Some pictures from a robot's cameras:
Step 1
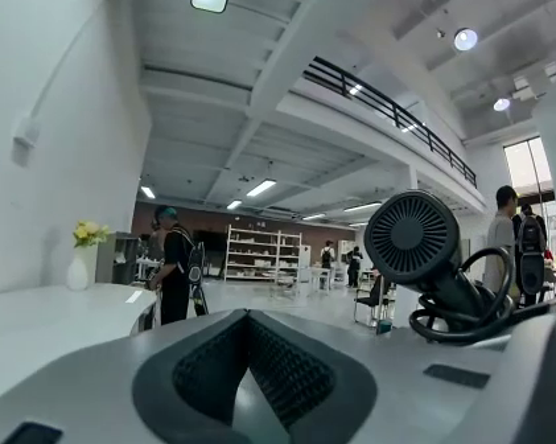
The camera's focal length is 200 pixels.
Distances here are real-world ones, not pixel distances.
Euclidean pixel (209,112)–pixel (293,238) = 4.06 m
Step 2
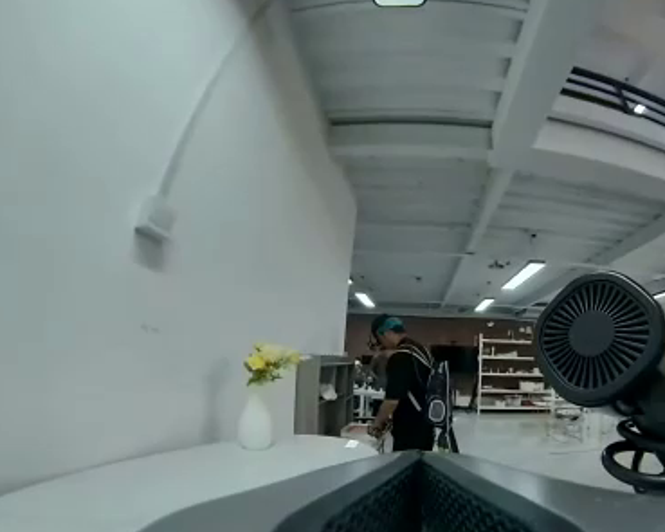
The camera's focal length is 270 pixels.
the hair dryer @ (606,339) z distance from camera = 0.08 m
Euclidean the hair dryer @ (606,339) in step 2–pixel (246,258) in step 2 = 1.15 m
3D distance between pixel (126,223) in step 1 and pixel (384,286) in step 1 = 4.01 m
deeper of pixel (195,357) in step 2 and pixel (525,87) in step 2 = Pixel (525,87) in step 2
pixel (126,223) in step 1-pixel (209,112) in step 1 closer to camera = Pixel (126,223) in step 1
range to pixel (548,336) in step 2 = 0.11 m
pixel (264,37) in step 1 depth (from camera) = 1.23 m
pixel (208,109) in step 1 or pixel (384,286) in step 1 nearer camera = Pixel (208,109) in step 1
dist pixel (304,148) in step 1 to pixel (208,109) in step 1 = 1.64 m
